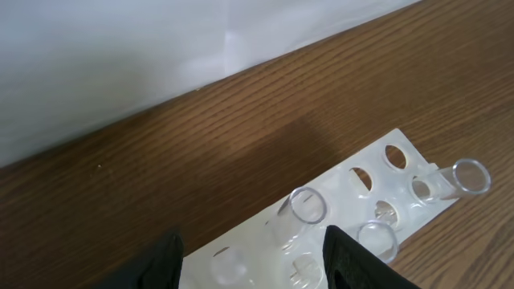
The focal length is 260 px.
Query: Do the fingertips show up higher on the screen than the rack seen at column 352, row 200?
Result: No.
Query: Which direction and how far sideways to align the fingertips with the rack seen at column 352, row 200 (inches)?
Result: Right 2.2in.
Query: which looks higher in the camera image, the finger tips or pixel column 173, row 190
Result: Pixel column 173, row 190.
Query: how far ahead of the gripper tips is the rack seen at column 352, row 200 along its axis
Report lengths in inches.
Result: 2.0in.
